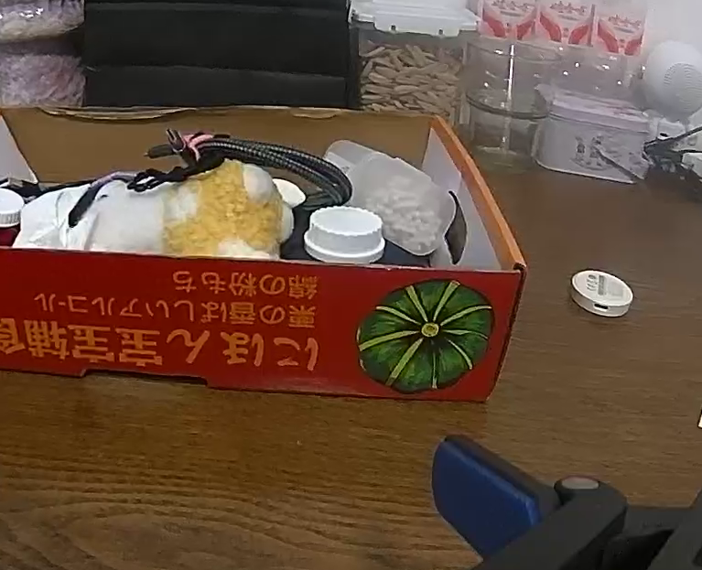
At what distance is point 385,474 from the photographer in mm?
271

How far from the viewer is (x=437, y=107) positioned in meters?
0.621

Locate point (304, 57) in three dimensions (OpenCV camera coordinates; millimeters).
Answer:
(-38, -207, 596)

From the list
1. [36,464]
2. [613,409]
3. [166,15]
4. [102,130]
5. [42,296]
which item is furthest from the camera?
[166,15]

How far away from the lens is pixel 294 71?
1.975ft

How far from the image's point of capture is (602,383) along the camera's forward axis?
0.336 m

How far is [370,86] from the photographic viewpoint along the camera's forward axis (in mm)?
614

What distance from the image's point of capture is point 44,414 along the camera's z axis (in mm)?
276

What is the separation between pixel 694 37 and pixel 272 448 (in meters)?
0.670

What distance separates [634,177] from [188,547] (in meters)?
0.540

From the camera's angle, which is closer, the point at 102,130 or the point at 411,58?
the point at 102,130

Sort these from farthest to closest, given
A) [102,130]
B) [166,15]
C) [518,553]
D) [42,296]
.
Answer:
[166,15]
[102,130]
[42,296]
[518,553]

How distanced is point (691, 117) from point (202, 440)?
655 millimetres

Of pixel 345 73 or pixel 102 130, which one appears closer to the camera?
pixel 102 130

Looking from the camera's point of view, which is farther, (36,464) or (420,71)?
(420,71)

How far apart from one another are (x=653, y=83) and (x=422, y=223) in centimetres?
40.8

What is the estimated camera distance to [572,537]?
79 millimetres

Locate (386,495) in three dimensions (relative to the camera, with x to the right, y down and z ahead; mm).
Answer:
(16, 82, 260)

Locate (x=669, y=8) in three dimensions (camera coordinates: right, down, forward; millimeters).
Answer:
(365, -295, 651)

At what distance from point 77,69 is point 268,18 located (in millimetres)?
223

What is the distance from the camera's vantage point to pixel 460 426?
0.299 metres

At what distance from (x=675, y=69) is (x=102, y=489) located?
0.651 meters

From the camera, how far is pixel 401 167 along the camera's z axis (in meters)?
0.391
